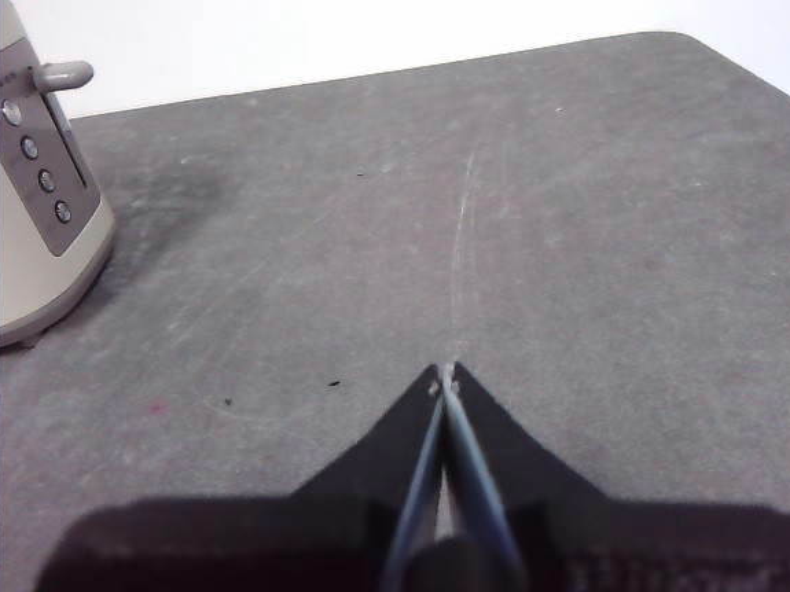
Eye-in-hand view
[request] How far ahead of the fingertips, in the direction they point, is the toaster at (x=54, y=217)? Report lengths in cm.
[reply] About 24.3 centimeters along the axis.
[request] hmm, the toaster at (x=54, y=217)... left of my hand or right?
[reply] Left for the toaster at (x=54, y=217).
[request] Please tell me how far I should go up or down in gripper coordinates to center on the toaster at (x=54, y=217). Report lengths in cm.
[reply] Shift 3.6 centimeters down.
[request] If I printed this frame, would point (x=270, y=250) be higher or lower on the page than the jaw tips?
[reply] Point (x=270, y=250) is higher in the frame.
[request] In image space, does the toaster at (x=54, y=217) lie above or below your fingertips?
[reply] In the picture, the toaster at (x=54, y=217) is above the fingertips.
